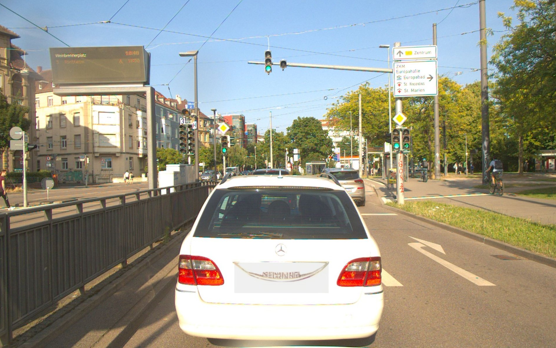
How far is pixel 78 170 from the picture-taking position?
74317mm

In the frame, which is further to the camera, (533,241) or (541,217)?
(541,217)

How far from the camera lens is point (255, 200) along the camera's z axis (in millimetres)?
3720

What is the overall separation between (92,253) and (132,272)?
0.92 meters

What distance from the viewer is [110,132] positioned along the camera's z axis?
74011 millimetres

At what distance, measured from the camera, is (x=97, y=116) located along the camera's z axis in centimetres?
7318

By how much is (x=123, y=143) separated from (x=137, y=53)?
233ft

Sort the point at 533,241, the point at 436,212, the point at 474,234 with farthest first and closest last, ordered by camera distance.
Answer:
the point at 436,212, the point at 474,234, the point at 533,241

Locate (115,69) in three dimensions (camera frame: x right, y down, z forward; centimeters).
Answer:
(-288, -176, 838)

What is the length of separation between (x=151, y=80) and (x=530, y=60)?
69.8 ft

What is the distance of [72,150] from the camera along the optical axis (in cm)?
7496

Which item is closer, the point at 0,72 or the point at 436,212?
the point at 436,212

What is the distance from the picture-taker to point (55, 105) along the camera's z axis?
253 feet

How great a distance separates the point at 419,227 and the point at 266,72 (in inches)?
354

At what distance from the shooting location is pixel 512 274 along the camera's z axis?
712cm

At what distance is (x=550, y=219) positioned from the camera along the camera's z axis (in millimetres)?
12186

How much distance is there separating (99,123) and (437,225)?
2708 inches

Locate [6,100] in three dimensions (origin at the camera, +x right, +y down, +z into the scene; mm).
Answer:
(-23900, -6143, 41680)

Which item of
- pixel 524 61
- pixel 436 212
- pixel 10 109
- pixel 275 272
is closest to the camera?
pixel 275 272

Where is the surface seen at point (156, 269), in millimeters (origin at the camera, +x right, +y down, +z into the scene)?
(-1746, 1303, 6797)

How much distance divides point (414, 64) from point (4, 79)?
47.0 meters

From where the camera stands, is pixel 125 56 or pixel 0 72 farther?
pixel 0 72

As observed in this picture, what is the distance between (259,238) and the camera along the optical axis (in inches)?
138
